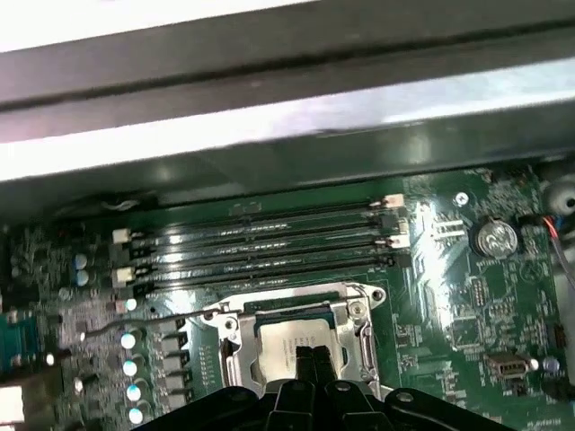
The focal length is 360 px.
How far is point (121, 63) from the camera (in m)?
0.050
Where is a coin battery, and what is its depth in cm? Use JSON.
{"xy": [491, 234], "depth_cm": 18.8}
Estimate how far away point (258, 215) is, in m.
0.198
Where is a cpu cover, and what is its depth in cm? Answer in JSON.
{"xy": [360, 334], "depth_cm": 19.0}
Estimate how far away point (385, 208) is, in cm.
18.2
